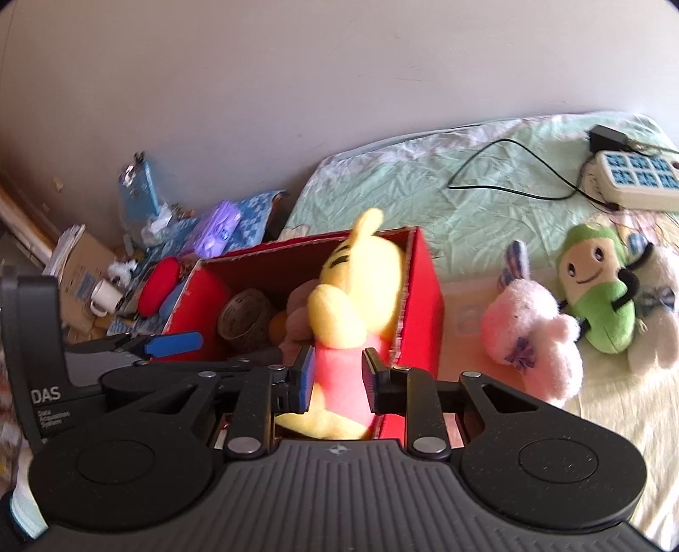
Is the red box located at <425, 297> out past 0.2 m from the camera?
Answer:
Yes
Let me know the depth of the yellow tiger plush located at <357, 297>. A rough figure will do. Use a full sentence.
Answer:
Seen from the camera, the yellow tiger plush located at <357, 297> lies at a depth of 0.21 m.
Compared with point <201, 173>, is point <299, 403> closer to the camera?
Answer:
Yes
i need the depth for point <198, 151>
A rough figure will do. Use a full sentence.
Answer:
In camera coordinates, point <198, 151> has a depth of 0.77 m.
